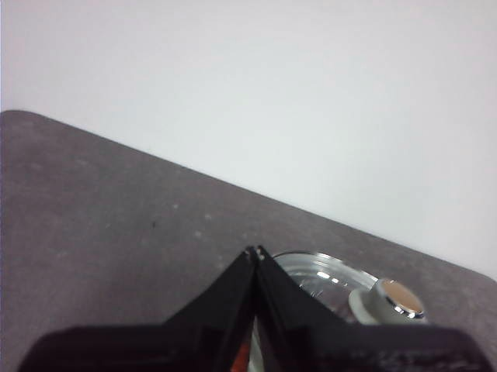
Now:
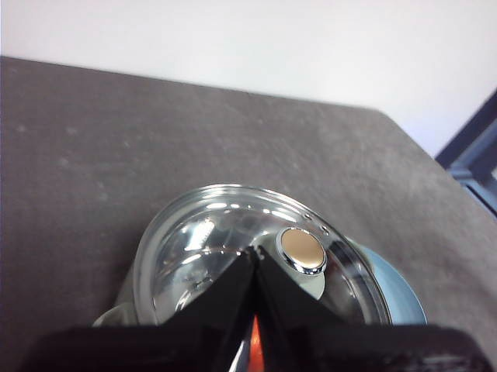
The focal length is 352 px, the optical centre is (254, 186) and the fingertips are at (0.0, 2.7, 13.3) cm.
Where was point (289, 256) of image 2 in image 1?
[391, 299]
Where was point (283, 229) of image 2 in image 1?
[383, 279]
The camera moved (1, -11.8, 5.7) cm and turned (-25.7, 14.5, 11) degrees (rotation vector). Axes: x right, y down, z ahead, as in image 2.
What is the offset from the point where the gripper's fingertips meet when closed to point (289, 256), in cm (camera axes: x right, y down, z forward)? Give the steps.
Same point in image 1: (391, 299)
Lens distortion: small
With the camera's turn undone = (391, 299) rotated by (25.7, -14.5, -11) degrees = (295, 118)
Shift in y = 118 - 256 = -138 px
Pixels from centre = 118 - 186 = -68 px
Depth = (focal length · move down - pixels from centre · move ahead) / shift = (352 · (-11.8) - (-68) · 5.7) / (-138) = (-4153.6 - (-387.6)) / (-138) = -3766 / (-138) = 27.3 cm
Right of the camera = (x - centre x) · depth / focal length = (289 - 254) · 27.3 / 352 = 2.7 cm
Down from the camera = (y - centre y) · depth / focal length = (256 - 186) · 27.3 / 352 = 5.4 cm
Offset = (right, down, depth) - fingertips = (2.7, 5.4, 27.3) - (0.0, 2.7, 13.3) = (2.7, 2.7, 14.0) cm
Between the fingers? no
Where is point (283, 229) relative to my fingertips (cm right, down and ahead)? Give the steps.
Same point in image 1: (383, 279)
Lens distortion: small
With the camera's turn undone = (383, 279) rotated by (25.7, -14.5, -11) degrees = (287, 101)
Shift in y = 101 - 229 = -128 px
Pixels from centre = 101 - 186 = -85 px
Depth = (focal length · move down - pixels from centre · move ahead) / shift = (352 · (-11.8) - (-85) · 5.7) / (-128) = (-4153.6 - (-484.5)) / (-128) = -3669.1 / (-128) = 28.7 cm
Right of the camera = (x - centre x) · depth / focal length = (283 - 254) · 28.7 / 352 = 2.4 cm
Down from the camera = (y - centre y) · depth / focal length = (229 - 186) · 28.7 / 352 = 3.5 cm
Offset = (right, down, depth) - fingertips = (2.4, 3.5, 28.7) - (0.0, 2.7, 13.3) = (2.4, 0.8, 15.4) cm
Between the fingers? no
